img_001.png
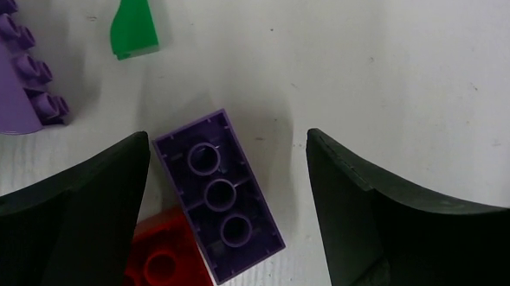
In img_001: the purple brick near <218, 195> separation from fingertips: 2.5 cm
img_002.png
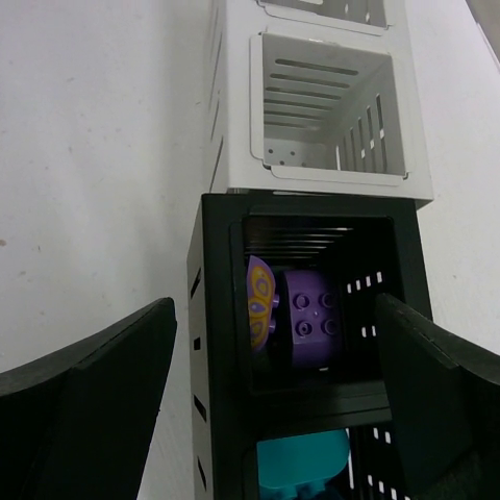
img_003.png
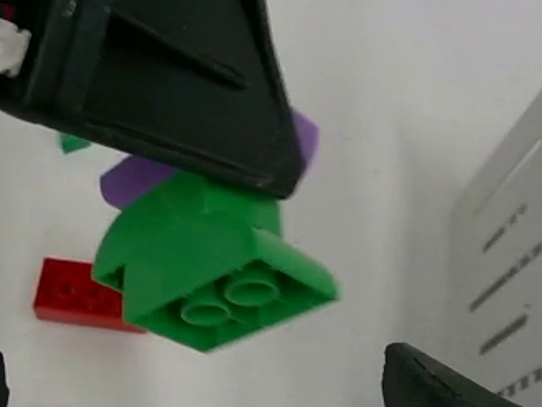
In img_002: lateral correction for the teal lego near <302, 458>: Right
